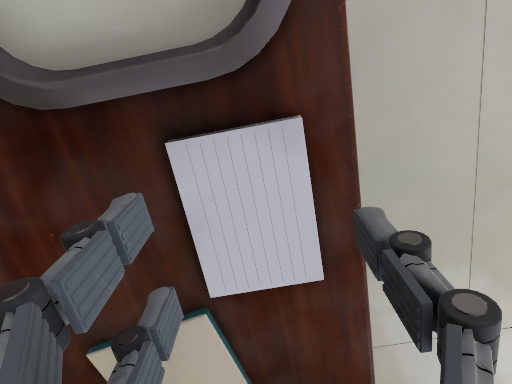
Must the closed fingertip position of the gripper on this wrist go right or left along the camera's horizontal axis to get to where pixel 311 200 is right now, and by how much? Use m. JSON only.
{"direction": "right", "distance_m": 0.031}

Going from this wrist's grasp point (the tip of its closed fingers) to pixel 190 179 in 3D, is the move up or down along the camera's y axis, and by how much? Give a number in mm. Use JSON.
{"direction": "up", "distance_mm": 38}

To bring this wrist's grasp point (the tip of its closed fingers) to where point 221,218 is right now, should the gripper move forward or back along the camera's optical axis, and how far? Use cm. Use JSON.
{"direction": "forward", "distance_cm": 4.4}

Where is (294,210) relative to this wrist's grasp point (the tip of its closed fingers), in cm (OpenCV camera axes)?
(2.2, -2.0, 4.2)

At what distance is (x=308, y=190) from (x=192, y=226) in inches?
2.82

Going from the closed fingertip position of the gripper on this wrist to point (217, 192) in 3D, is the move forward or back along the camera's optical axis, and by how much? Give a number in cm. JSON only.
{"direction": "forward", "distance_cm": 3.8}

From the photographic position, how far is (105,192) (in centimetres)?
19.6

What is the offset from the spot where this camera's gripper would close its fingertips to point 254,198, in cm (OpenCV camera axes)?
(-0.2, -2.7, 3.9)

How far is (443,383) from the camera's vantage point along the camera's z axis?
0.074m

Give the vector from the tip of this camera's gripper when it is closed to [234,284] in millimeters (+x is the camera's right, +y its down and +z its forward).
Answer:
(-15, 29, 61)

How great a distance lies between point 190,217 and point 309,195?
0.071 m

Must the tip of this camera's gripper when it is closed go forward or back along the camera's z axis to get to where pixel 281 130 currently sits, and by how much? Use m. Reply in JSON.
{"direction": "forward", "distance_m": 0.025}

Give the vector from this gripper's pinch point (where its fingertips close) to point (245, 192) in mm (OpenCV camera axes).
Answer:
(-7, -30, 38)

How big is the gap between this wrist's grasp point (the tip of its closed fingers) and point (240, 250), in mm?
53

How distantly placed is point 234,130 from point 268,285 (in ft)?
0.335

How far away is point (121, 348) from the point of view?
13.7 cm

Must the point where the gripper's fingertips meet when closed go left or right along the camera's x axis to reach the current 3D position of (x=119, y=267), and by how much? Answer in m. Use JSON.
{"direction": "left", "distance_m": 0.052}

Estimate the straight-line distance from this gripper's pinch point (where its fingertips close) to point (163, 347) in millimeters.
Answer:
59

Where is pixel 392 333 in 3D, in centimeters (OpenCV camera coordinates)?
(31.4, 32.5, 75.7)

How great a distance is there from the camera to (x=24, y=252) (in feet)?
0.690
